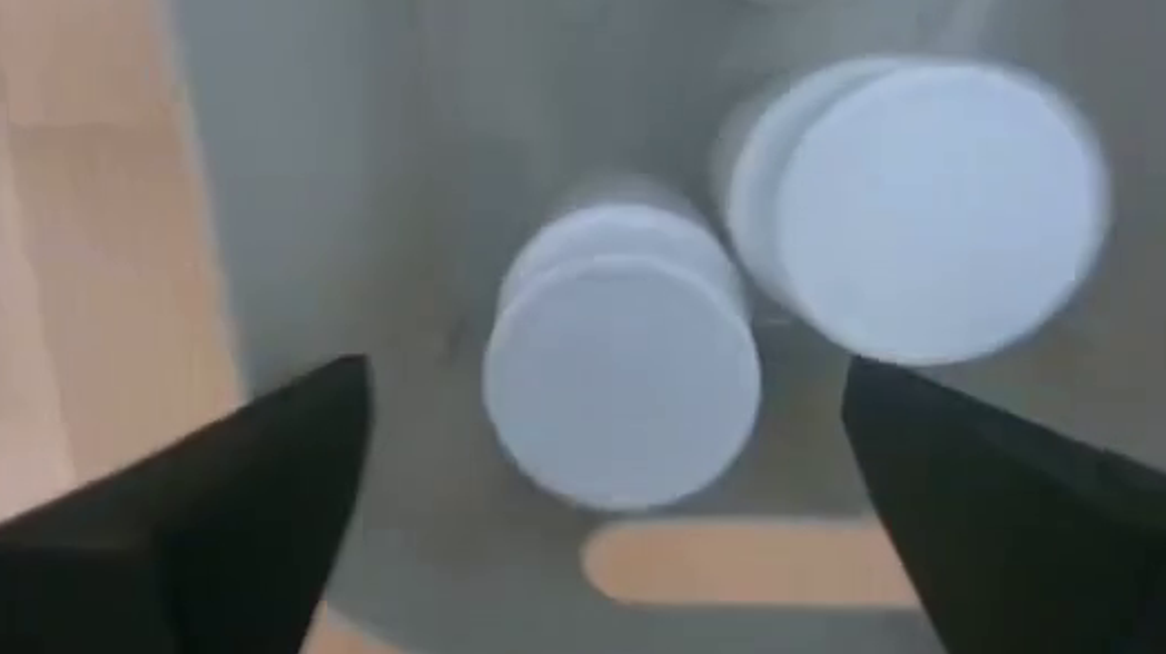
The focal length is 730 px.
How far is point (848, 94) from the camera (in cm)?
9.2
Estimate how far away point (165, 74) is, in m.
0.171
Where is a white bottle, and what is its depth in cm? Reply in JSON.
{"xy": [913, 179], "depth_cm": 9.2}
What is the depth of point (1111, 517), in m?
0.062
